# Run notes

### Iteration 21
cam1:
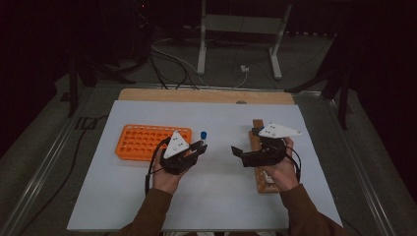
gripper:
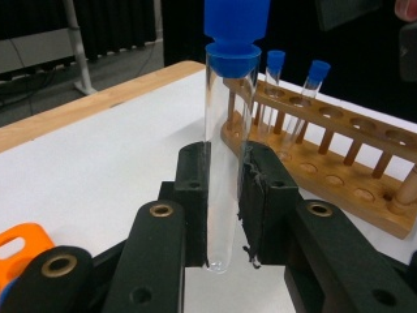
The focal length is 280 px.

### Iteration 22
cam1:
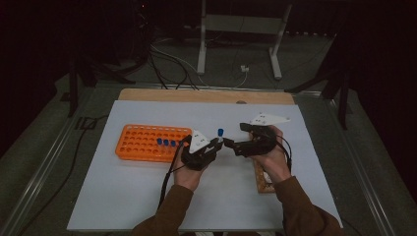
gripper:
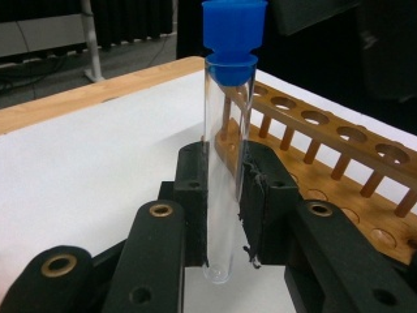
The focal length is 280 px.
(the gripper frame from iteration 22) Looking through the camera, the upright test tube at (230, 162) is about 7.7 centimeters away.
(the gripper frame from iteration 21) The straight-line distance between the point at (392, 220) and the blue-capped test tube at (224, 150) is 25.8 centimeters.
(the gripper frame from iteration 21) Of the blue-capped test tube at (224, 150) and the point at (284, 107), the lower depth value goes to the blue-capped test tube at (224, 150).
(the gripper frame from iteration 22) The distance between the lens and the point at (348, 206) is 25.9 centimeters.
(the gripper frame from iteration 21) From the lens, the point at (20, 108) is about 159.8 centimeters away.
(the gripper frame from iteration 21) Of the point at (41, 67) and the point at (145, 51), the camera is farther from the point at (145, 51).
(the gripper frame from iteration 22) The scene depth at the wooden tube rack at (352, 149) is 20.6 centimeters.
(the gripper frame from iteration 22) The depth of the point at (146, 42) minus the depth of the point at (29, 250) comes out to 216.1 centimeters.
